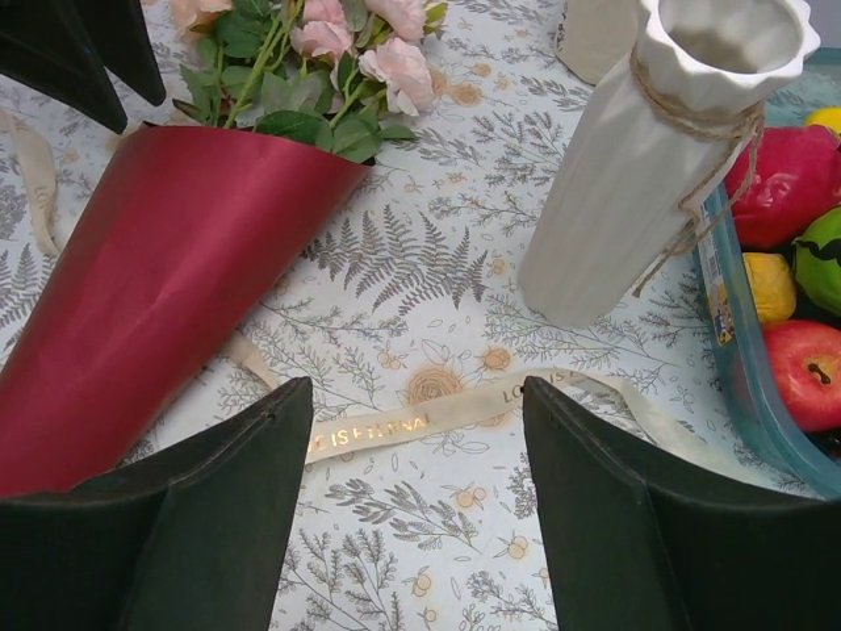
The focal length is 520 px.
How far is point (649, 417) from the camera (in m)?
0.38
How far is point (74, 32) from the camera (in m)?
0.28
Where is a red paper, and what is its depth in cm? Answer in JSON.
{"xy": [200, 213], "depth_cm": 34.0}
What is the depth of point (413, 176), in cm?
46.4
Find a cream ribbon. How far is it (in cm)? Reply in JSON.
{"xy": [348, 434], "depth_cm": 36.9}
